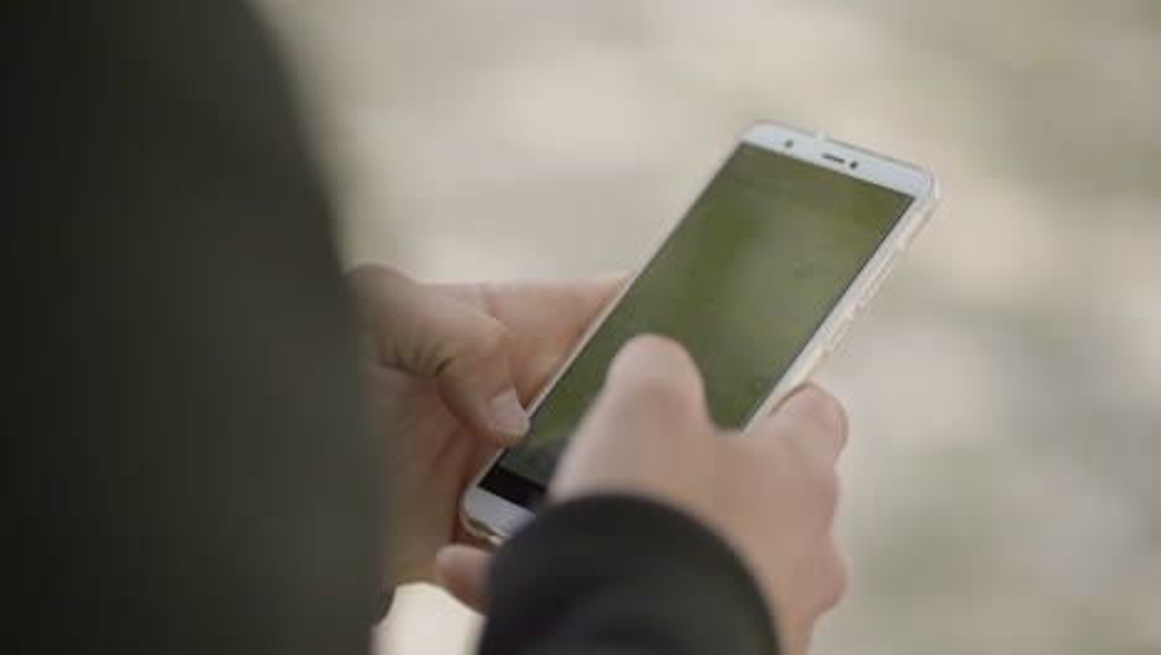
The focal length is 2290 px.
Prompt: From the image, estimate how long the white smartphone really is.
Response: 15.6 cm

